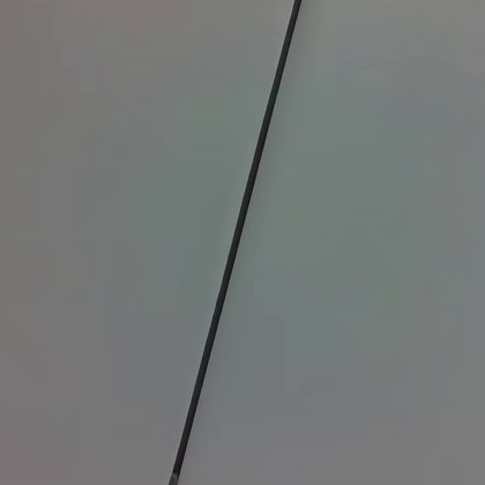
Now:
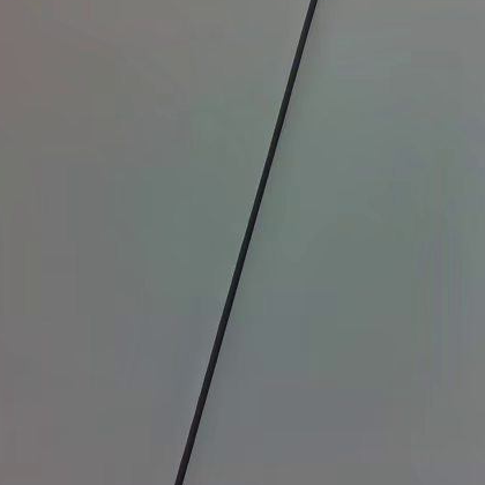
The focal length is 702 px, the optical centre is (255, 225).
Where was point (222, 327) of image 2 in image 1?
[245, 198]
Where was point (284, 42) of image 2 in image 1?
out of view
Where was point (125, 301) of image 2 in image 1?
[147, 173]
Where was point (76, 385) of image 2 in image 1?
[103, 255]
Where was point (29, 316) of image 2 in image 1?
[53, 189]
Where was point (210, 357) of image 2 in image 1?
[234, 228]
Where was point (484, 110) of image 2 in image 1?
out of view
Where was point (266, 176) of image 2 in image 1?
[286, 42]
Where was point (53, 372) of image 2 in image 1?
[80, 243]
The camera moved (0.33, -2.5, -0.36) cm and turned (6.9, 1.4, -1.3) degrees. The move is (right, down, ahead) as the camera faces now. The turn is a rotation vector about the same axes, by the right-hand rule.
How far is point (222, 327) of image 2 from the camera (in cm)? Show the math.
Match in image 1: (245, 198)
Lens distortion: small
Without the rotation = (245, 198) rotated by (-6.9, -1.4, 1.3) degrees = (227, 282)
Parallax in y = 282 - 327 = -45 px
Pixels from centre = 282 - 225 = 57 px
Depth = (focal length * move down - pixels from centre * move ahead) / parallax = (702 * (-2.5) - 57 * (-0.36)) / (-45) = (-1755 - (-20.52)) / (-45) = -1734.48 / (-45) = 38.5 cm
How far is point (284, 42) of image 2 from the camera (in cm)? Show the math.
Match in image 1: out of view, so can't triangulate
Depth ≈ 41.5 cm
